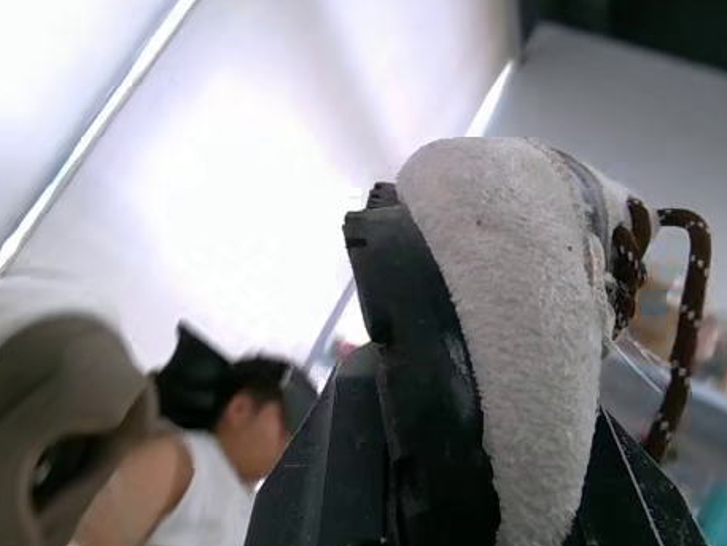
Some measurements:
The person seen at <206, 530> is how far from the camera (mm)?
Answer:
1022
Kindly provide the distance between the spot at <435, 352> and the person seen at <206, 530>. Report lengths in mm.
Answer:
1081
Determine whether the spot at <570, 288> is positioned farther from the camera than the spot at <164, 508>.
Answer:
nope
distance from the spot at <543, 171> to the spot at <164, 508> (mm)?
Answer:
1077
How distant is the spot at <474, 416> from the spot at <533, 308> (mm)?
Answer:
12
